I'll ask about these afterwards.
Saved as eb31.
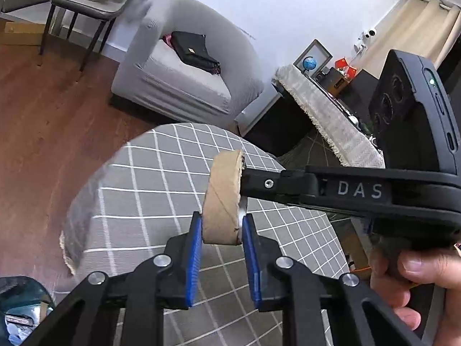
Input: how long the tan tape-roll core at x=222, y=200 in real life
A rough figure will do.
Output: 5 cm
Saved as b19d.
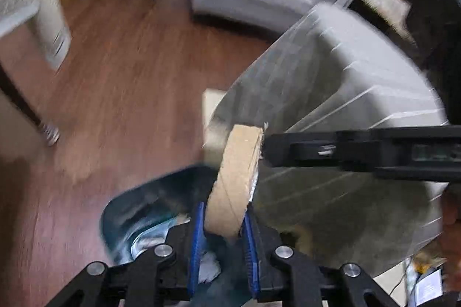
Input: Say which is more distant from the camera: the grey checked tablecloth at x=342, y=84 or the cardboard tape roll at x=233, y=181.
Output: The grey checked tablecloth
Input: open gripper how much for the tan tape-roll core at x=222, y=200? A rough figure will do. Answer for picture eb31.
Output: 2 cm
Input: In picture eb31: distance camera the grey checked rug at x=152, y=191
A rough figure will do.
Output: 24 cm
